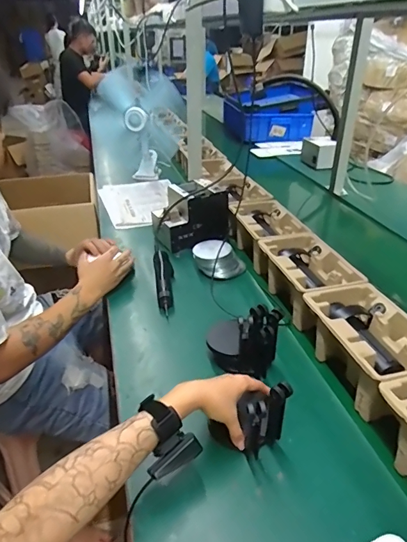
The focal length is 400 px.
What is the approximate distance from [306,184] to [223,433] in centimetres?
150.5

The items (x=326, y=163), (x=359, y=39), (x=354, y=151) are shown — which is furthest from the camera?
(x=354, y=151)

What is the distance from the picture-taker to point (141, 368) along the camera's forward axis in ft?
2.376

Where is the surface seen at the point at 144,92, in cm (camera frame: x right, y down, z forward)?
(-36.1, -110.2, 247.6)

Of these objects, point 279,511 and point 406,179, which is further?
point 406,179

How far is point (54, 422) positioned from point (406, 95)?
7.376 ft

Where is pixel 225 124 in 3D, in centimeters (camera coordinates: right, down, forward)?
(14.2, -94.2, 258.9)

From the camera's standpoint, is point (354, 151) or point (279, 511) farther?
point (354, 151)

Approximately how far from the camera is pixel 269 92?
2.574m

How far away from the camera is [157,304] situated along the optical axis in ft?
2.887

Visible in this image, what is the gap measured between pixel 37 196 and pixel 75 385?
810mm

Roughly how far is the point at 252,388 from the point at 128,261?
48.2 centimetres

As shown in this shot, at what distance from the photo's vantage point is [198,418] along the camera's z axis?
2.047 feet

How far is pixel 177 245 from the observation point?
3.539 ft

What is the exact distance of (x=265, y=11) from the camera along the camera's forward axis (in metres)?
0.660

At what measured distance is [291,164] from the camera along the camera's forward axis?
73.37 inches

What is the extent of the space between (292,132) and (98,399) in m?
1.736

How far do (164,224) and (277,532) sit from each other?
2.500 feet

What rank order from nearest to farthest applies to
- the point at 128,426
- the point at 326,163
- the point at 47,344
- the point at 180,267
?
the point at 128,426 → the point at 47,344 → the point at 180,267 → the point at 326,163

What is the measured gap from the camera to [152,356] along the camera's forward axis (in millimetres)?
758

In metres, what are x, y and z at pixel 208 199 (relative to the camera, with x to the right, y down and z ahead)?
(0.014, -0.190, 1.068)

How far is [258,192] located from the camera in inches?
47.21

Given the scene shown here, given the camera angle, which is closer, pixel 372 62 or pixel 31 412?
pixel 31 412
